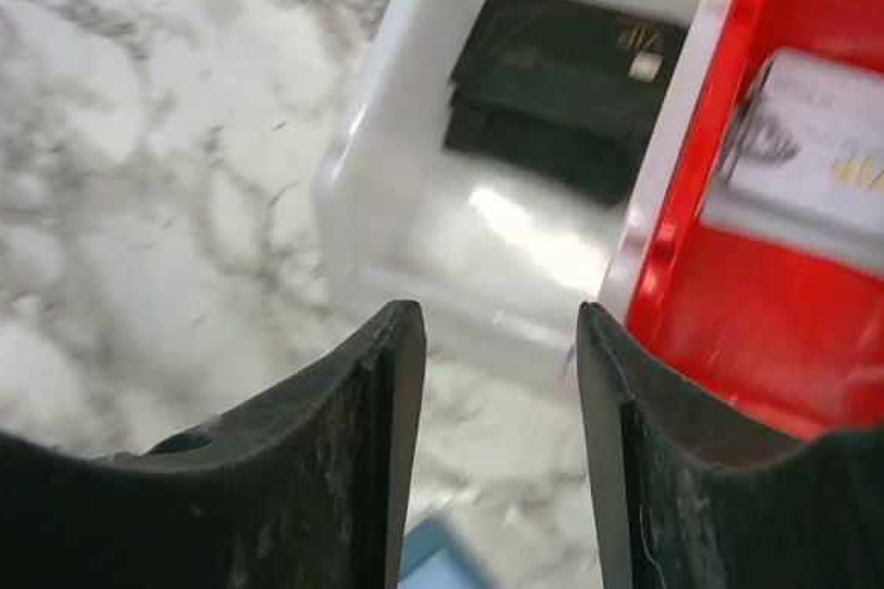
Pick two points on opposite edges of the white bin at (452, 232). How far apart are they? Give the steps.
Actual span ≈ 11.7 cm
Edge pixels: (366, 63), (672, 166)
Span in pixels = √((672 − 366)² + (166 − 63)²) = 323 px
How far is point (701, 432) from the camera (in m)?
0.075
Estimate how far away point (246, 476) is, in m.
0.057
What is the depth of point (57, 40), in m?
0.366
